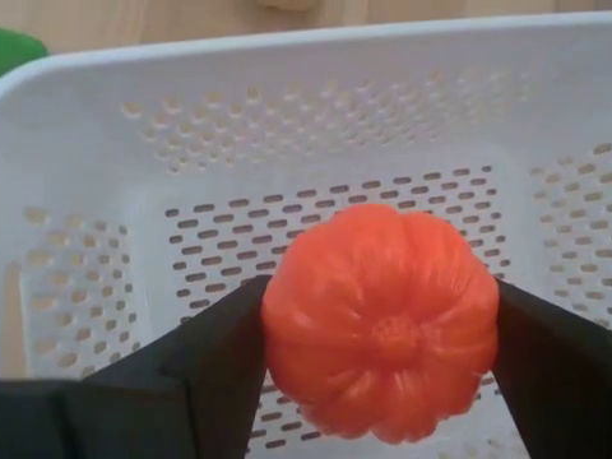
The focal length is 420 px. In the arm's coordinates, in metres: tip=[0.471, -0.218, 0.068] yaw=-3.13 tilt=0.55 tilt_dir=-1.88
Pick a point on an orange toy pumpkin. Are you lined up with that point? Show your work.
Orange toy pumpkin: at (380, 301)
Going straight down, the gripper lands at: (366, 297)
Gap right in the image ≈ -0.004 m
Gap up in the image ≈ -0.001 m
Image right, in the arm's axes = (cos(yaw), sin(yaw)) = (cos(-3.13), sin(-3.13)) = (-1.000, -0.012)
Image up, in the arm's axes = (-sin(yaw), cos(yaw)) = (0.012, -1.000)
Move = gap right × image right + gap up × image up = -0.004 × (-1.000, -0.012) + (-0.001) × (0.012, -1.000) = (0.004, 0.001) m
New position = tip + move = (0.471, -0.218) + (0.004, 0.001) = (0.475, -0.217) m
Distance to move = √(0.004² + 0.001²) = 0.004 m
Lined up (within 0.02 m)? 0.004 < 0.02, so yes
